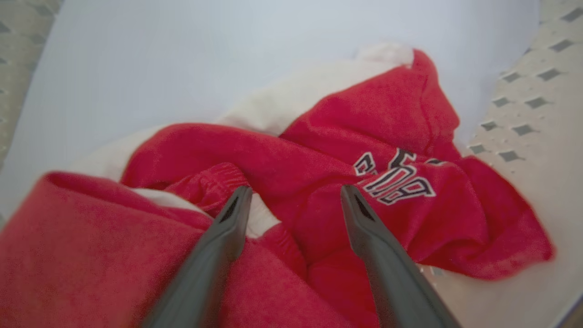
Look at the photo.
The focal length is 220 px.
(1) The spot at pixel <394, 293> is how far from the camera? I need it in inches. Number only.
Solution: 2.3
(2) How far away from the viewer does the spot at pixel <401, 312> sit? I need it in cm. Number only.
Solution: 5.5
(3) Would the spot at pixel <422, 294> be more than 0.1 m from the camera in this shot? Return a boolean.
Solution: false
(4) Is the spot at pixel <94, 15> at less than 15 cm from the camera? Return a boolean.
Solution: true
